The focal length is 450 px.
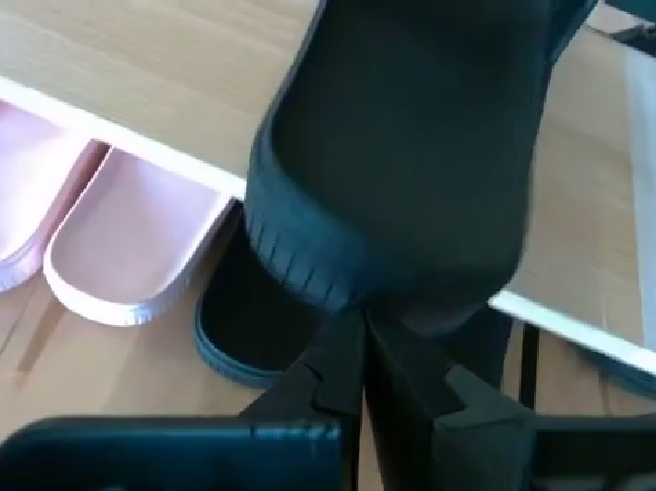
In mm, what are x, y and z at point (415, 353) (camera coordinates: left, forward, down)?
(-15, 77, 19)

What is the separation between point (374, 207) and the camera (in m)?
0.115

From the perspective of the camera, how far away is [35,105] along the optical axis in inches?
6.17

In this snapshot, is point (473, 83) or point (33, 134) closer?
point (473, 83)

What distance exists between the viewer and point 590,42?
0.255 meters

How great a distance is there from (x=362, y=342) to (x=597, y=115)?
20.7cm

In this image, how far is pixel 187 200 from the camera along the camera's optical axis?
0.285m

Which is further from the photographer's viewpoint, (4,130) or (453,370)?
(4,130)

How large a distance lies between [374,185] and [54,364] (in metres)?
0.220

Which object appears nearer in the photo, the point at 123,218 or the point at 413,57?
the point at 413,57

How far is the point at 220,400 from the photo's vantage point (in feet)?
0.834

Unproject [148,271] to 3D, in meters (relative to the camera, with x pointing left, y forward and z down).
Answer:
(0.102, 0.255, 0.015)

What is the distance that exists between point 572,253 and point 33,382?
270 millimetres

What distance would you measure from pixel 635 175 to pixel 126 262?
26.5 cm

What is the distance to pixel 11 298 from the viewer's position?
0.834 feet

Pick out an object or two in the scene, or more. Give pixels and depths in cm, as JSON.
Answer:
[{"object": "pink slides", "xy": [51, 218], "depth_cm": 25.3}, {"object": "black slide", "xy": [421, 151], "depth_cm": 13.2}]

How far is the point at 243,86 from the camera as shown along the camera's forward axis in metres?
0.177

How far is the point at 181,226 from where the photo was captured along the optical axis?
0.903 feet
